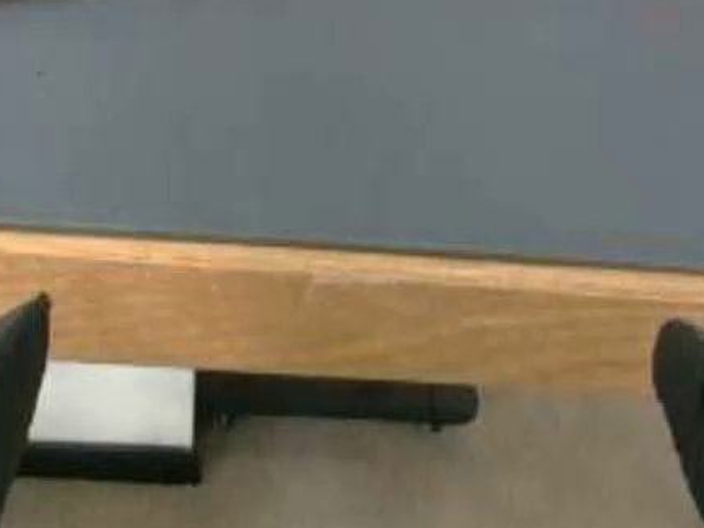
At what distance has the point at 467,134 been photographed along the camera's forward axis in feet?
0.69

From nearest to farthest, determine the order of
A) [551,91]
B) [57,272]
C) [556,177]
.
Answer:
[57,272] → [556,177] → [551,91]

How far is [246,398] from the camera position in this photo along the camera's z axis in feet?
3.90

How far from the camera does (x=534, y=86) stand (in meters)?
0.23

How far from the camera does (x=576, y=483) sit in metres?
1.22

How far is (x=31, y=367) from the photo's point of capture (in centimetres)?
11.8

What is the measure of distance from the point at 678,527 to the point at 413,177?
1153 mm

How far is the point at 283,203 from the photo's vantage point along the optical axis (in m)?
0.17

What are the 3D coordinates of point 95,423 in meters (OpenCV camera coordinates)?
(-0.355, 0.164, 1.058)

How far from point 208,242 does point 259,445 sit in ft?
3.37

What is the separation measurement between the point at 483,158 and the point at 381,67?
0.04 m

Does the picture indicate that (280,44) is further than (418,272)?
Yes

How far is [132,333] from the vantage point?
16.3 centimetres

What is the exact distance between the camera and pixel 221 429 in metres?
1.17

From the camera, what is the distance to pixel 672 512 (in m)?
1.22

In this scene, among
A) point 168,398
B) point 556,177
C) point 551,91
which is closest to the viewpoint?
point 556,177

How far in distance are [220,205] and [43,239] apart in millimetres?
37

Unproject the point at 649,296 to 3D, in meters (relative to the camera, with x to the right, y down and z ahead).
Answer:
(0.063, 0.006, 0.177)

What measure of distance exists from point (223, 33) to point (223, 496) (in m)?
0.92

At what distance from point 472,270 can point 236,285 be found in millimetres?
50

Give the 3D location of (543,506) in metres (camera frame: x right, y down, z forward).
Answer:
(0.278, 0.269, 1.178)

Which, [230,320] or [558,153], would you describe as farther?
[558,153]

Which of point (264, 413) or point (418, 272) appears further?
point (264, 413)
